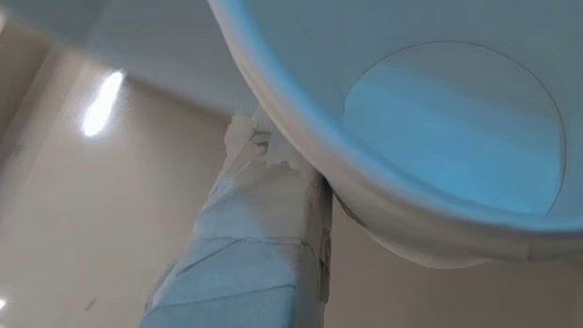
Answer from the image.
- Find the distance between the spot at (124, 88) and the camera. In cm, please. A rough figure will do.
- approximately 29cm
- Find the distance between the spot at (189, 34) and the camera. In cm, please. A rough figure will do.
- approximately 23cm
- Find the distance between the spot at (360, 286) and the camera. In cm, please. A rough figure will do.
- approximately 24cm
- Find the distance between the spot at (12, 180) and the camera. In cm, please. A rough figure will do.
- approximately 30cm
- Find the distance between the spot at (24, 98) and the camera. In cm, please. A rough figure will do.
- approximately 31cm
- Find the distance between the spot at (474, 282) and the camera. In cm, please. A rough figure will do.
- approximately 23cm
